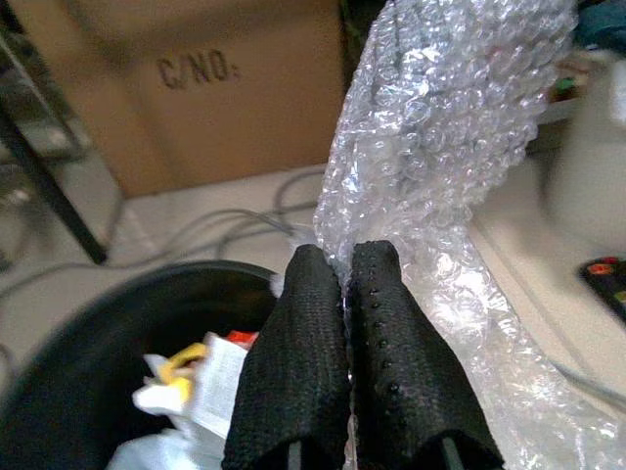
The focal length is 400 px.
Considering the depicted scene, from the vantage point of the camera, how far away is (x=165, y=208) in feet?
2.82

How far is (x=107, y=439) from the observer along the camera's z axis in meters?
0.37

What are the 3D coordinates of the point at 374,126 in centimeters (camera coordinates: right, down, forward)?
(1.7, -2.8, 10.9)

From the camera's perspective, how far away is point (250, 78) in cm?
73.5

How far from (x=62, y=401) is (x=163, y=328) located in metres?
0.10

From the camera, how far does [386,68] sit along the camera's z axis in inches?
4.39

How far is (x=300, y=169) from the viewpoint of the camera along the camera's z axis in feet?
2.92

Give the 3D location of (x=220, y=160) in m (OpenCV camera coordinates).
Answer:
(-0.199, -0.152, 0.854)

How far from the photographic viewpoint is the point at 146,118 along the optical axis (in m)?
0.77

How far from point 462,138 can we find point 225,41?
0.66 metres

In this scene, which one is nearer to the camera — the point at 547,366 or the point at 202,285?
the point at 547,366

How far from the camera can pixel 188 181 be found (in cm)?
88.1

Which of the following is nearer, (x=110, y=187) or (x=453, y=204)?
(x=453, y=204)

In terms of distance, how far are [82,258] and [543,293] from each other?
0.84 meters

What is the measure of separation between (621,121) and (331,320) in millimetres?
571

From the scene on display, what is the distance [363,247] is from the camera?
8.8cm

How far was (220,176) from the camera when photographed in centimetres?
88.4

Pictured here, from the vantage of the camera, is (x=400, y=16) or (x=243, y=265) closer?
(x=400, y=16)

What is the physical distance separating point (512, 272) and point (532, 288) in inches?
1.54

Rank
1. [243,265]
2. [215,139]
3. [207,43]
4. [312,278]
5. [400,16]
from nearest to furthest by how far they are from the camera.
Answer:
[312,278]
[400,16]
[243,265]
[207,43]
[215,139]

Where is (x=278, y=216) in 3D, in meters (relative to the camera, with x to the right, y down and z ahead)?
(-0.069, -0.027, 0.797)

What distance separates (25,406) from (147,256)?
1.598 ft

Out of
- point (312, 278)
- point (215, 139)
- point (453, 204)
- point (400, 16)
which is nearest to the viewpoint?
point (312, 278)
